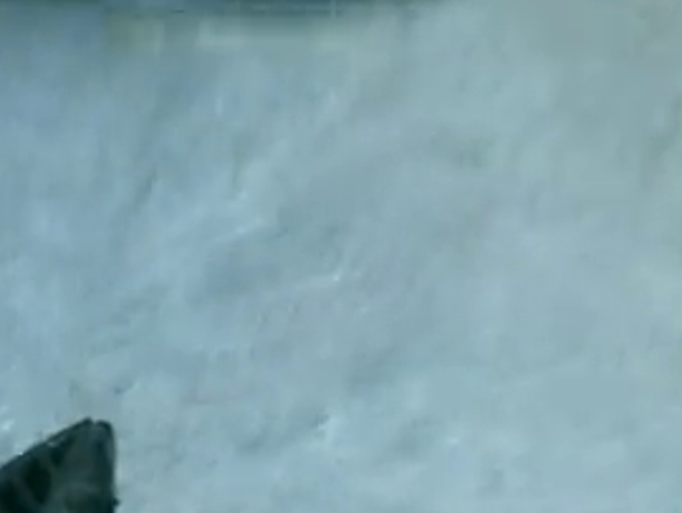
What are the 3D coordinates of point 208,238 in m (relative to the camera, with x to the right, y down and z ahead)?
(-0.026, -0.003, 0.220)

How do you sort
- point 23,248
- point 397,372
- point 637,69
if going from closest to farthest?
point 23,248 → point 397,372 → point 637,69

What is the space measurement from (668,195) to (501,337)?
49 millimetres

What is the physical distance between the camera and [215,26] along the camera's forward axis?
0.733 feet

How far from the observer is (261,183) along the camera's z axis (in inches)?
8.83

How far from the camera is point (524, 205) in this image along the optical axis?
0.242m

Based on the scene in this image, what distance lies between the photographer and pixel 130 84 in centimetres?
21.7

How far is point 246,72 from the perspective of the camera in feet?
0.738

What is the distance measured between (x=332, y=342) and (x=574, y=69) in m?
0.078

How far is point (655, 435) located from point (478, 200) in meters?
0.062

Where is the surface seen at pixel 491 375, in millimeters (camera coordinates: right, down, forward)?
(30, 24, 237)

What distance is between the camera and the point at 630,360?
0.811 ft

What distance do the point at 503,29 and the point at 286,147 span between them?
54mm

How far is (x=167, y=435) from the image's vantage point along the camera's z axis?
0.215 meters

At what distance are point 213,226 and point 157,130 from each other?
0.022 m

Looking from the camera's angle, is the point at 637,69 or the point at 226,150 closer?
the point at 226,150

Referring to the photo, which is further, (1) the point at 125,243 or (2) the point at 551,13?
(2) the point at 551,13

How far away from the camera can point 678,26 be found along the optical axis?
255 millimetres

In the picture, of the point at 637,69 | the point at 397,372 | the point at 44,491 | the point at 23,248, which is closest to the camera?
the point at 44,491

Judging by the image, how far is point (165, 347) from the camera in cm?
21.6

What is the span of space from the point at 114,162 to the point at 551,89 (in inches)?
3.68

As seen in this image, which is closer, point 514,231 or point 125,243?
point 125,243

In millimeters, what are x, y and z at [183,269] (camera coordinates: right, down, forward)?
(-30, 2, 218)
